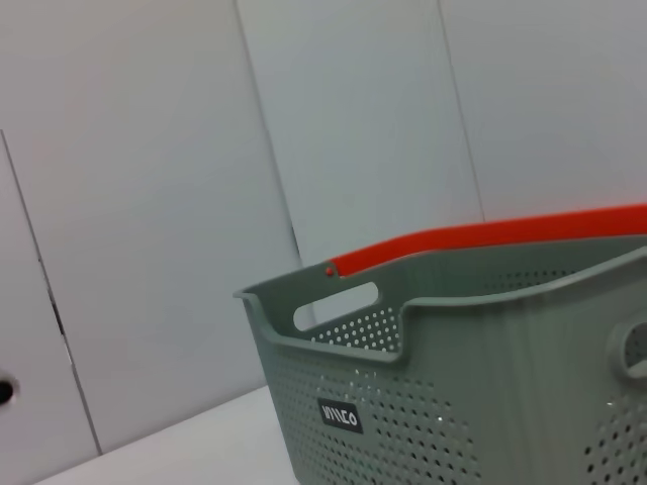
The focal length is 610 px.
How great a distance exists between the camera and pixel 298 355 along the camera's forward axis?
48.5 centimetres

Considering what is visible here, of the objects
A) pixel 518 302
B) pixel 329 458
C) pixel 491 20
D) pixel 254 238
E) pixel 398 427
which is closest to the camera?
pixel 518 302

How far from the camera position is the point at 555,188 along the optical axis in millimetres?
568

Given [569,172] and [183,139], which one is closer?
[569,172]

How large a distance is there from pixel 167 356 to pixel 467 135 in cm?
54.2

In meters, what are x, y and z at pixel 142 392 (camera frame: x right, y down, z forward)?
(-0.271, 0.215, 0.890)

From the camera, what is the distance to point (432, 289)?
0.694 metres

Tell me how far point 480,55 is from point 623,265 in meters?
0.346

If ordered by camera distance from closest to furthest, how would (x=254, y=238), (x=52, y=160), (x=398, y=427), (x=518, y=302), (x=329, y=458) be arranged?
(x=518, y=302) → (x=398, y=427) → (x=329, y=458) → (x=52, y=160) → (x=254, y=238)

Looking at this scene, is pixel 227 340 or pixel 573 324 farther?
pixel 227 340

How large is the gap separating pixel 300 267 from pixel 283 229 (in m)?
0.068

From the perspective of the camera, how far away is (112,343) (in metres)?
0.876

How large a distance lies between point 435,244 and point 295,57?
358 millimetres

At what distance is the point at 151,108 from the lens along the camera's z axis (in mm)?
900

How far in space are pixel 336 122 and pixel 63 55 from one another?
38.9 centimetres

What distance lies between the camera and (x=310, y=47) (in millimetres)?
831

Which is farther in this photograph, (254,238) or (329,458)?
(254,238)

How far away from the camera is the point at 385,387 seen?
0.395 metres

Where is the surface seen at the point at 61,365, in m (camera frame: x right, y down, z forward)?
(-0.369, 0.167, 0.849)

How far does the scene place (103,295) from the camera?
87.3 cm

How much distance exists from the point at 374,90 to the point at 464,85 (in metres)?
0.145

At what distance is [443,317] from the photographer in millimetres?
328

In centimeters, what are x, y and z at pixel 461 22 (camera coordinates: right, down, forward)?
(13.1, -22.1, 61.6)
